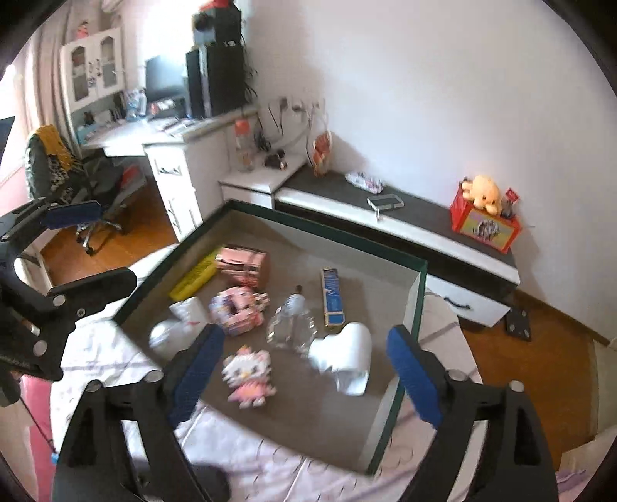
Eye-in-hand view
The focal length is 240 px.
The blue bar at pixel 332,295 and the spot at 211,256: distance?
16.3 cm
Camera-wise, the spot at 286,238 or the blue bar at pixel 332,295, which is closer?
the blue bar at pixel 332,295
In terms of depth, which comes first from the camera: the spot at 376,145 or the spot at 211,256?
the spot at 211,256
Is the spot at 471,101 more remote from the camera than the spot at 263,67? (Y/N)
N
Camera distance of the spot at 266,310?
26.4 cm
